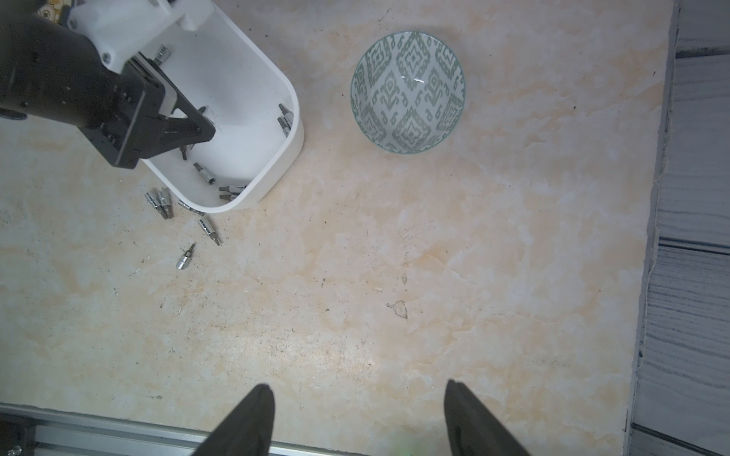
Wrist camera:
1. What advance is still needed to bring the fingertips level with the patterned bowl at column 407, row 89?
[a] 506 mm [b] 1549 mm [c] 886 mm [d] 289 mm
[d]
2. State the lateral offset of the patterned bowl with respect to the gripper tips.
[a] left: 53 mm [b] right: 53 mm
[b]
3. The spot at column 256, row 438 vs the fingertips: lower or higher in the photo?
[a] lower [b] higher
[a]
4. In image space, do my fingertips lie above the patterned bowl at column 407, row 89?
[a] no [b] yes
[a]
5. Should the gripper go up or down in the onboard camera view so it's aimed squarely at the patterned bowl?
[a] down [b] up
[b]
